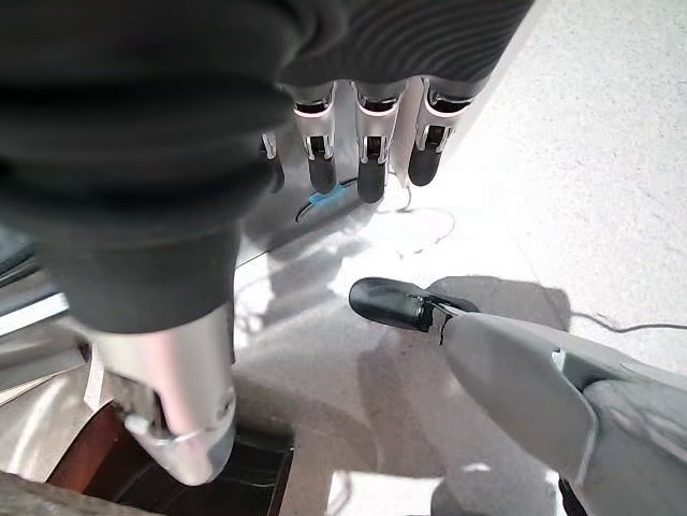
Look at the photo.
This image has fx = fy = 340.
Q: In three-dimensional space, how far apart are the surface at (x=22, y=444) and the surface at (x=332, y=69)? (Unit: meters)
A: 0.853
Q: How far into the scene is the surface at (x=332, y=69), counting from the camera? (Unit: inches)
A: 3.1
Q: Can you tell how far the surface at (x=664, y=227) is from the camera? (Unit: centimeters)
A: 54.0
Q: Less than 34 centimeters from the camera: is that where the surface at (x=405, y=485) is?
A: No
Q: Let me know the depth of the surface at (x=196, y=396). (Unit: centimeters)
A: 7.5
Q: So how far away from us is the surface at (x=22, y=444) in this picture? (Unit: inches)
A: 24.2
